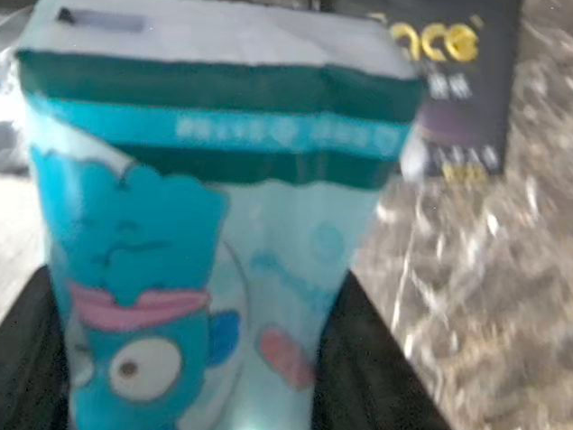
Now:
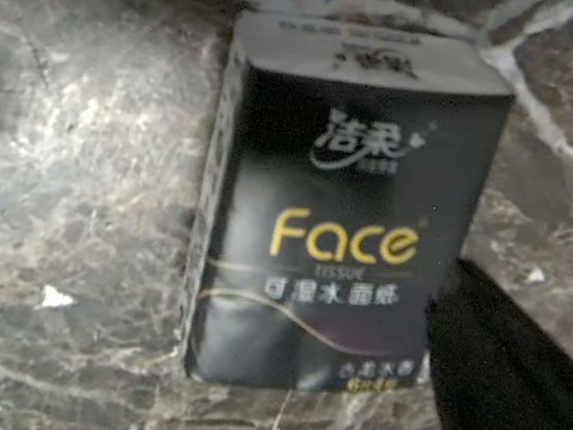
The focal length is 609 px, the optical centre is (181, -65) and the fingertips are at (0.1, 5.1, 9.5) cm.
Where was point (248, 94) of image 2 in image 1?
out of view
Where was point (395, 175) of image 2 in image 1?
out of view
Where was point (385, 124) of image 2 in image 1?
out of view
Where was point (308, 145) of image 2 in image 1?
out of view
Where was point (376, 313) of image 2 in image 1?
[455, 106]
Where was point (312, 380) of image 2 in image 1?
[413, 165]
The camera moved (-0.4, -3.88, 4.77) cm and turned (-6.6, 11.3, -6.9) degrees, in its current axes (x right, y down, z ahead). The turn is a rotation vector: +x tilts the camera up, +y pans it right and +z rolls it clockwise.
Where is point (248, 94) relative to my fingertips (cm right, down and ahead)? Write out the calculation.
Same point in image 1: out of view, so can't triangulate
Depth ≈ 9.8 cm
Right of the camera ≈ 1.1 cm
Down from the camera ≈ 2.4 cm
From the fingertips = (right, down, depth) − fingertips = (1.1, 2.4, 9.8) − (0.1, 5.1, 9.5) = (1.0, -2.7, 0.3) cm
Would the fingertips close on that exact spot? no
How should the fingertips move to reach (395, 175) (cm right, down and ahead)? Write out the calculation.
Same point in image 1: out of view, so can't triangulate
Depth ≈ 10.5 cm
Right of the camera ≈ 3.7 cm
Down from the camera ≈ 3.9 cm
From the fingertips = (right, down, depth) − fingertips = (3.7, 3.9, 10.5) − (0.1, 5.1, 9.5) = (3.6, -1.2, 1.0) cm
Would the fingertips close on that exact spot? maybe
